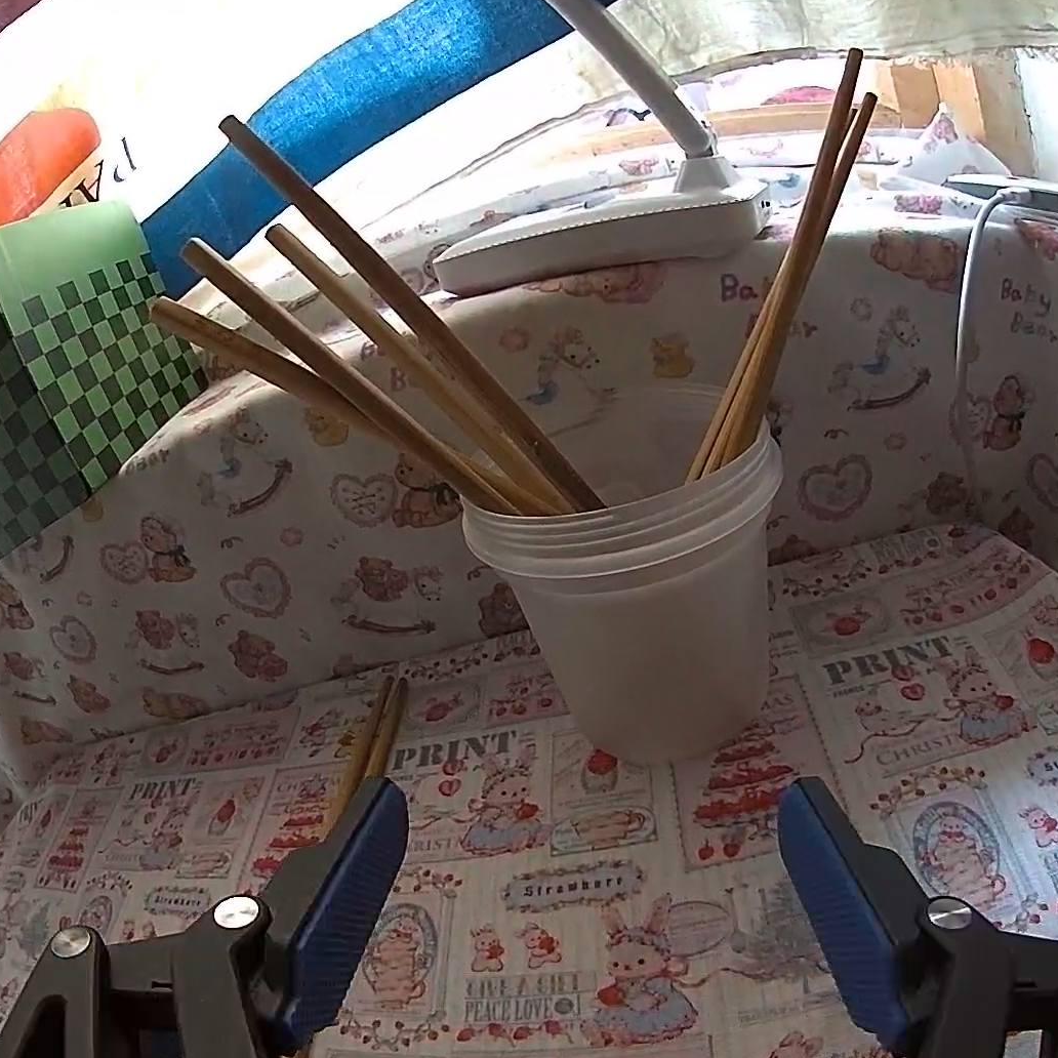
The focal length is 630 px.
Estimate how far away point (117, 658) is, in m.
0.269
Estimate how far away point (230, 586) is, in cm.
25.4
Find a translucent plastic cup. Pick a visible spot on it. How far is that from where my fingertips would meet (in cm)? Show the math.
Where the fingertips would meet: at (600, 793), depth ≈ 12.9 cm
Translucent plastic cup: at (643, 597), depth ≈ 16.3 cm
Ahead = object depth - fingertip depth = 16.3 - 12.9 = 3.4 cm
Right of the fingertips ≈ 1.1 cm
Down from the fingertips ≈ -4.2 cm
Straight-line distance = √(ahead² + right² + down²) = √(3.4² + 1.1² + (-4.2)²) = 5.5 cm
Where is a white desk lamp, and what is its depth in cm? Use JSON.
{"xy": [710, 208], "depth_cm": 17.1}
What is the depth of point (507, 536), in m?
0.160
